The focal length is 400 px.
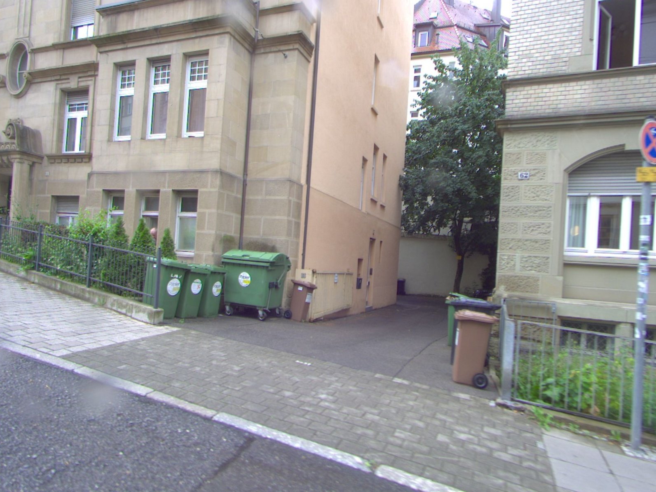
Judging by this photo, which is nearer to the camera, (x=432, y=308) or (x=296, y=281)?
(x=296, y=281)

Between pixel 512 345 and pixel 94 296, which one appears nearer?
pixel 512 345

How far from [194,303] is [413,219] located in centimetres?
2020

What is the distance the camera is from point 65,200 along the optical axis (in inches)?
499

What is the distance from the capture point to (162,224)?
9.72 metres

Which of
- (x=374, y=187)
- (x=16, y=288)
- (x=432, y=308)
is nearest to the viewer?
(x=16, y=288)

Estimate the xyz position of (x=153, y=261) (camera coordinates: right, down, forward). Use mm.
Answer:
(-3113, 270, 7296)

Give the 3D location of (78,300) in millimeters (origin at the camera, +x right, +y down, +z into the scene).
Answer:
(-4773, 1002, 7840)

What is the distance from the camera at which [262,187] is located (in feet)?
32.5

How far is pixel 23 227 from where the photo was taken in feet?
36.7

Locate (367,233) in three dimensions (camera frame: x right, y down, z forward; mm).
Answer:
(1543, -474, 15537)

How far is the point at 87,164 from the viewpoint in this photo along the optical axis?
12.2 m

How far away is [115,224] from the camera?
8.77m

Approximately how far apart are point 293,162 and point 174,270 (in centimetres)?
398

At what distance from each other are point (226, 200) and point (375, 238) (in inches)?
326

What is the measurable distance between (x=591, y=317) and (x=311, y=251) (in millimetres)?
6515

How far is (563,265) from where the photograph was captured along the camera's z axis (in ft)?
24.5

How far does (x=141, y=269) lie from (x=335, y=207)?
244 inches

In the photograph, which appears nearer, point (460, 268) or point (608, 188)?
point (608, 188)

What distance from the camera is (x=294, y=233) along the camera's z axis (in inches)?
393

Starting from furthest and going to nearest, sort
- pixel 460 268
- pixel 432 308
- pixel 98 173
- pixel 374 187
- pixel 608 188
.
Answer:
pixel 460 268, pixel 432 308, pixel 374 187, pixel 98 173, pixel 608 188

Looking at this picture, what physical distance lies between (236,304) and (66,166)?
7.77 meters

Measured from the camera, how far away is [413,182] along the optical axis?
62.0ft
